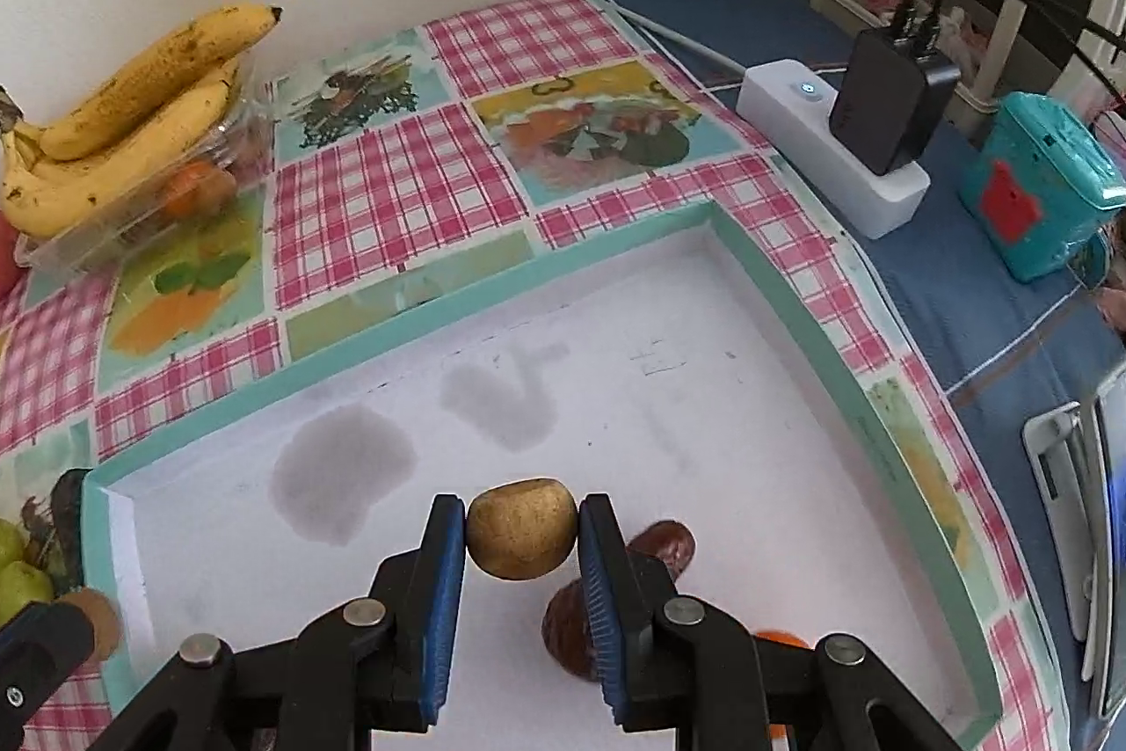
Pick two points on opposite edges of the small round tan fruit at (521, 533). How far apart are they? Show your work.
True size ≈ 2.2 cm
Edges: (521, 481), (521, 579)
Size in pixels = 579 - 481 = 98 px
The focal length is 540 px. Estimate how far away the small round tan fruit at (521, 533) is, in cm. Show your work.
Depth = focal length × true size / size in pixels = 540 × 2.2 / 98 = 12.1 cm
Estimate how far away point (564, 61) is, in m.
0.306
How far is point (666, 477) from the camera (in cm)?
17.9
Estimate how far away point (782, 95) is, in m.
0.235
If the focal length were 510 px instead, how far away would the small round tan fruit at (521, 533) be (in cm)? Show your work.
Depth = focal length × true size / size in pixels = 510 × 2.2 / 98 = 11.4 cm
